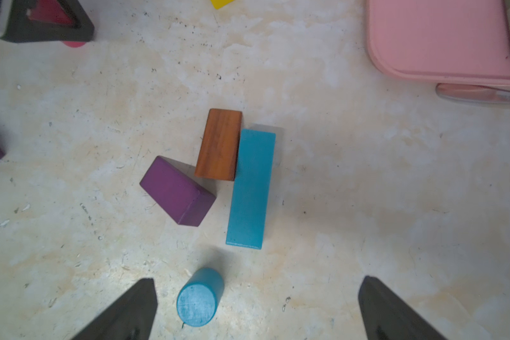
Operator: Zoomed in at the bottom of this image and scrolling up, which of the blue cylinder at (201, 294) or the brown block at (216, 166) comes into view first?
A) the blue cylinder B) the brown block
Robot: A
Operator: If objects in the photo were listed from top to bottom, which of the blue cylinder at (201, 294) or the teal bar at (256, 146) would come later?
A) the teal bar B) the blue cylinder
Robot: B
